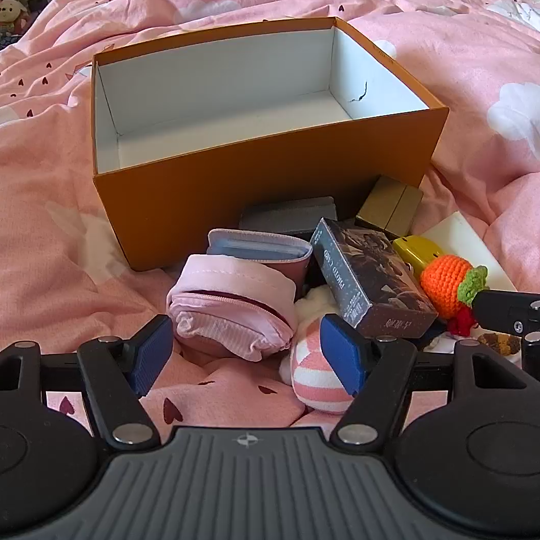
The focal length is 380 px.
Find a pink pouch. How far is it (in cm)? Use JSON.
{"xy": [229, 306], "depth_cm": 20.9}
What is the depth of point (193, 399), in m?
0.190
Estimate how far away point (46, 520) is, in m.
0.035
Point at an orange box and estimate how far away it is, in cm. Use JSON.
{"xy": [212, 123], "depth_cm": 46.0}
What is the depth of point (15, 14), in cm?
152.0
